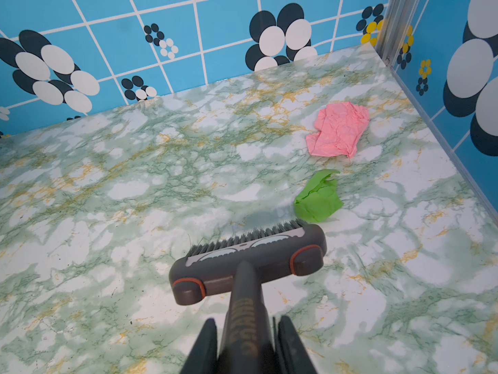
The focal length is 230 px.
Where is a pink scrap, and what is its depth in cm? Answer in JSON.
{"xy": [342, 123], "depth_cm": 38.7}
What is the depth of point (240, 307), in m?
0.10
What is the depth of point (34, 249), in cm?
41.6
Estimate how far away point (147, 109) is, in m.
0.55
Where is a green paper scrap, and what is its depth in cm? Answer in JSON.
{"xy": [317, 202], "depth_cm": 34.0}
